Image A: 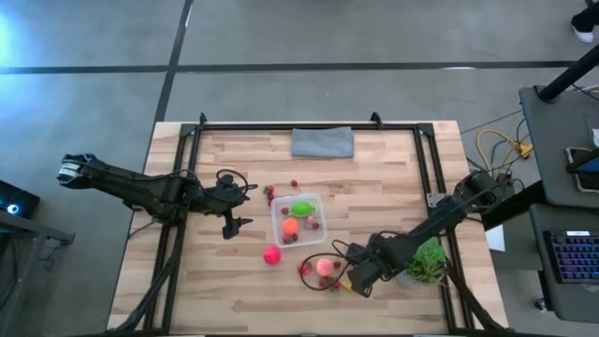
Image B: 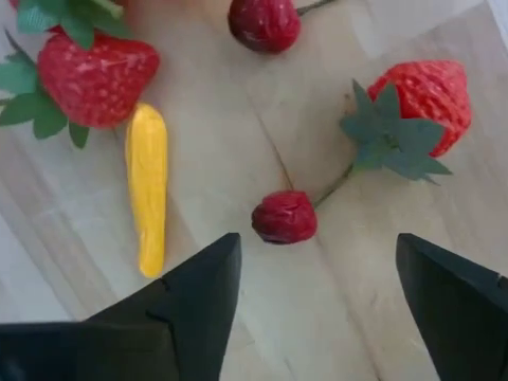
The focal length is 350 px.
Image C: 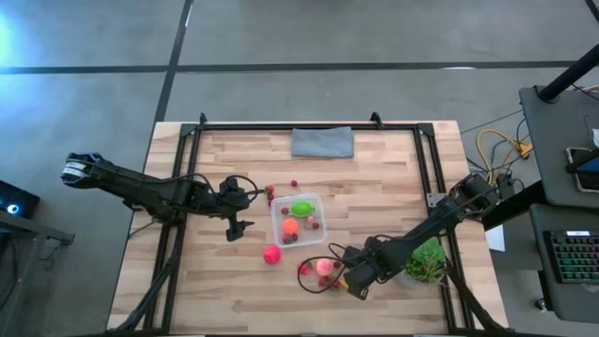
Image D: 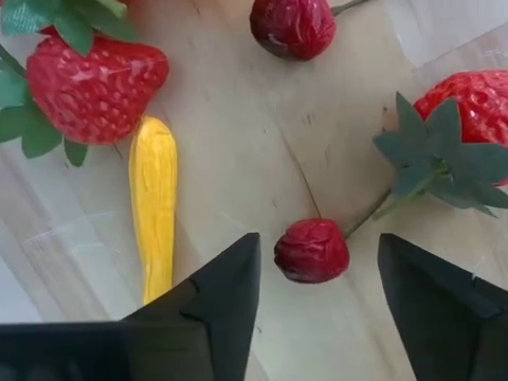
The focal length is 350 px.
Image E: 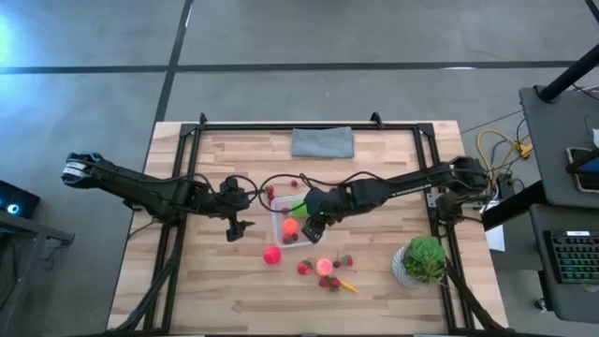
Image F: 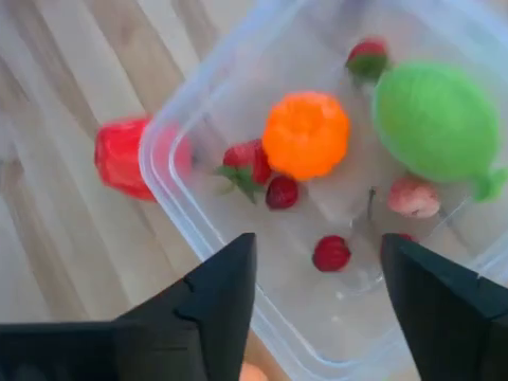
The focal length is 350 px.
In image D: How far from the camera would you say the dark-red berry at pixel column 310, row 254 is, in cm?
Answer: 9.8 centimeters
